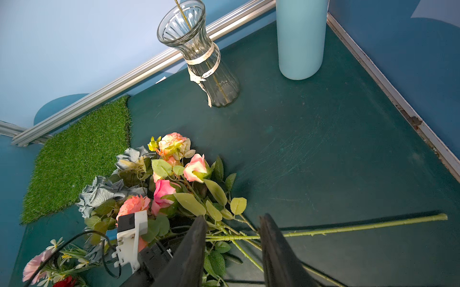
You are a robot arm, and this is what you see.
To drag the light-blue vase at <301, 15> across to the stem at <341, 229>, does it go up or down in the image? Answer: down
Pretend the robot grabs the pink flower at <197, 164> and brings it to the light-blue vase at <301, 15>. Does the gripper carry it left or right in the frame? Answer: right
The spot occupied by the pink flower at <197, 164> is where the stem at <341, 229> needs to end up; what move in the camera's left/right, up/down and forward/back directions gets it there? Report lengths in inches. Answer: left 10.4, up 3.5, forward 3.7
